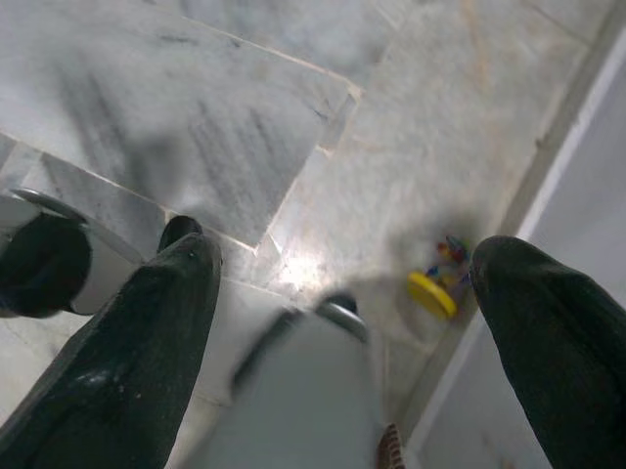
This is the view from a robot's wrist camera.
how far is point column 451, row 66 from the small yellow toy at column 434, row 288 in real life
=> Roughly 36 centimeters.
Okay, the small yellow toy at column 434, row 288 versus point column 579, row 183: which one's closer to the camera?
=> The closer one is point column 579, row 183.
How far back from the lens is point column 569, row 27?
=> 62 centimeters from the camera.
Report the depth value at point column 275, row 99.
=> It's about 65 centimeters away.
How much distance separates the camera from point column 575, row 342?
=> Looks like 6 centimeters.
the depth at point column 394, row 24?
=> Depth: 64 centimeters.
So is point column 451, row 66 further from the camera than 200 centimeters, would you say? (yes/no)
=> No.
